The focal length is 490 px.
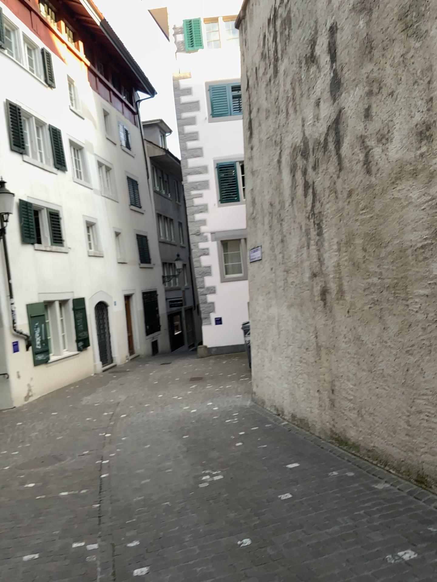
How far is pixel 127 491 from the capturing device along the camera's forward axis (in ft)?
15.4

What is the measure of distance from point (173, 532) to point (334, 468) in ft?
5.33

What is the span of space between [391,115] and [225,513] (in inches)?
131

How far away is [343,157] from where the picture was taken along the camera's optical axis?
15.0 feet

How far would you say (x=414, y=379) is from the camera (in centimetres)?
370

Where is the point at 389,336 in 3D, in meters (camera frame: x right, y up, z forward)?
(1.42, -0.43, 4.04)

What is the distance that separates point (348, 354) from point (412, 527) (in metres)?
1.97

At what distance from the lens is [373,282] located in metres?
4.24

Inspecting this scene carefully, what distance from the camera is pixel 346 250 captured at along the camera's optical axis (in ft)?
15.6

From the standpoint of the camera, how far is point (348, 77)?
14.4 ft

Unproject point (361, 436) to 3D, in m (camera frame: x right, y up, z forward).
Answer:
(1.38, -1.45, 4.68)

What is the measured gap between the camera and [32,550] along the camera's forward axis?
356 centimetres

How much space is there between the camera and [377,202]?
4.02m

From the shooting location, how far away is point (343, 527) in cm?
324

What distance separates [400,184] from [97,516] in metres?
3.64

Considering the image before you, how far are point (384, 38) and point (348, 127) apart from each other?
799mm

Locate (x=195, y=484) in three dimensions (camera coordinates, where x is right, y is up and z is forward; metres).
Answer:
(-0.21, -1.89, 4.61)
